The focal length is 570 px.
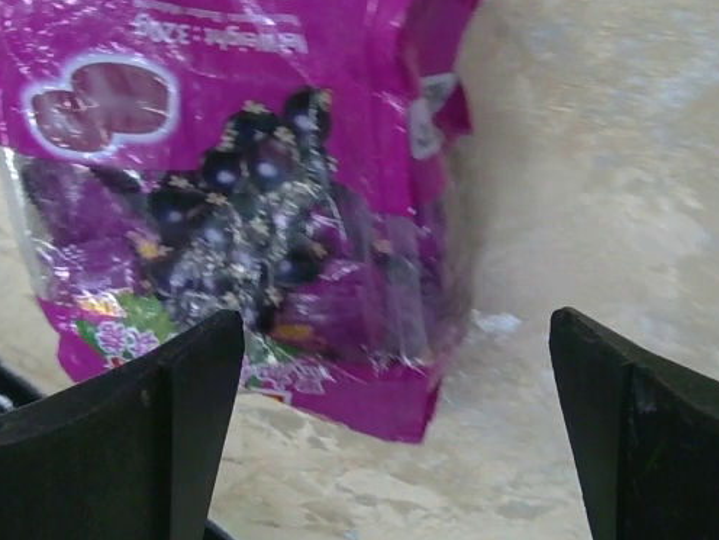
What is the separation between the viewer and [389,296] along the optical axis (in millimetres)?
151

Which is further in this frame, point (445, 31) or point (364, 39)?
point (445, 31)

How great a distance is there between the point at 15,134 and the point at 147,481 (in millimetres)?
104

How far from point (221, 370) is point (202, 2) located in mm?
86

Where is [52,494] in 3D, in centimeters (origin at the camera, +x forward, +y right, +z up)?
(7.2, -3.7, -2.7)

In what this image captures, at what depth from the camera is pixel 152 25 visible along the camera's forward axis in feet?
0.442

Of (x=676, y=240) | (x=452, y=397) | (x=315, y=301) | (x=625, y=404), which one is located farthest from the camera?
(x=452, y=397)

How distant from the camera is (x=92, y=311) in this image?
178 mm

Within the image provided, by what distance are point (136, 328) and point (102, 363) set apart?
0.022 metres

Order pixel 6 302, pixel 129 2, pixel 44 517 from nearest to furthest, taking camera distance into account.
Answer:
pixel 44 517 → pixel 129 2 → pixel 6 302

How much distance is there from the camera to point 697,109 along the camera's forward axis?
0.161 metres

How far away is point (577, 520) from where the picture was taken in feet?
0.807

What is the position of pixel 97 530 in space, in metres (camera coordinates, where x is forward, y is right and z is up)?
(0.082, -0.036, -0.036)

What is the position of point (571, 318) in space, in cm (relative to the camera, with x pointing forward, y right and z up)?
(13.0, 5.0, -1.1)

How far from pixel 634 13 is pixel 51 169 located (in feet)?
0.547

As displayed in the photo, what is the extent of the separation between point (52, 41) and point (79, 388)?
8.8 centimetres

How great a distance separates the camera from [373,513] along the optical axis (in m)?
0.279

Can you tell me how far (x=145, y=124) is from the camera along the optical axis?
144mm

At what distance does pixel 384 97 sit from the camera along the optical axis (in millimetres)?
118

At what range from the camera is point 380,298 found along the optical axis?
152 millimetres

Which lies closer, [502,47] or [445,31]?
[445,31]

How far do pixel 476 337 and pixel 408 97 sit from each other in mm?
124

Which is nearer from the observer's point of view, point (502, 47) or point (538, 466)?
point (502, 47)
